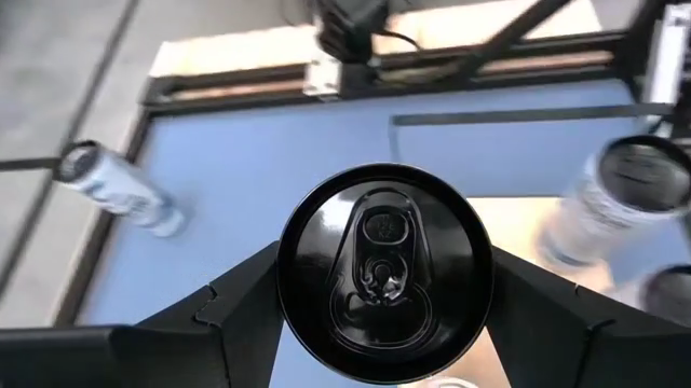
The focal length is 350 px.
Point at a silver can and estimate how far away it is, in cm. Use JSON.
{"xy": [92, 170], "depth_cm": 35.9}
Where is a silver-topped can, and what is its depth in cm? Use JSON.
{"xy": [629, 194], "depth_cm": 21.2}
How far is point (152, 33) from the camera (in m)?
2.163
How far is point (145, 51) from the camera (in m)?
2.093
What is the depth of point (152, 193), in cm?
43.4
